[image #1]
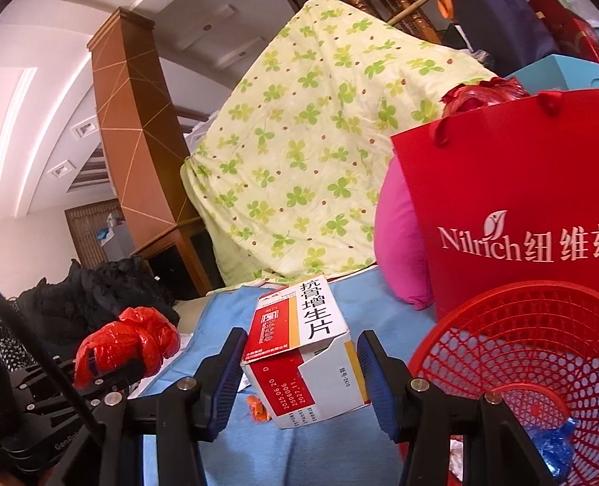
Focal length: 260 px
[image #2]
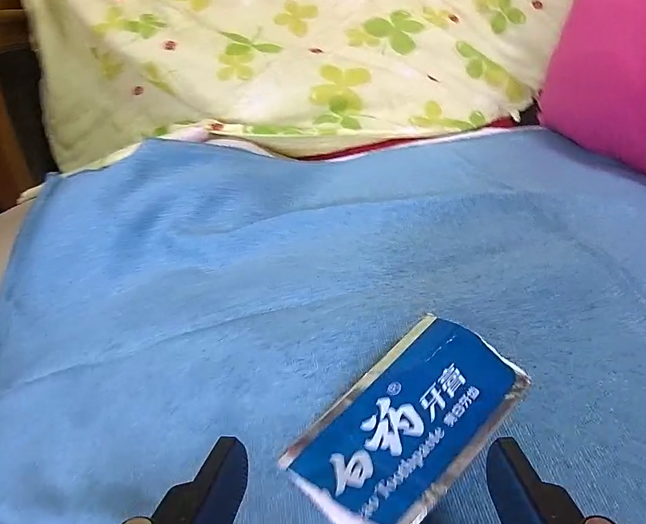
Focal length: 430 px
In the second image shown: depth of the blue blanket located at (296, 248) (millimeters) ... 330
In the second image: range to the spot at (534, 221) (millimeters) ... 293
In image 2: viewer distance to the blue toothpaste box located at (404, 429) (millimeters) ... 133
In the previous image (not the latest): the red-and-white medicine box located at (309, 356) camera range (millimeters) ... 93
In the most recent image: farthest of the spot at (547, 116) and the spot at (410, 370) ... spot at (547, 116)
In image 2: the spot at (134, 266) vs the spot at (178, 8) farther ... spot at (178, 8)
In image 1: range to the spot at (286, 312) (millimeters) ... 124
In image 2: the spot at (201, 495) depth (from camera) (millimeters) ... 86
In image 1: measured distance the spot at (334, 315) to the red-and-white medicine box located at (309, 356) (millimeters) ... 22
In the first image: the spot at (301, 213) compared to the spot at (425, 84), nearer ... spot at (425, 84)
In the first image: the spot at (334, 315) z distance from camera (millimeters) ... 107
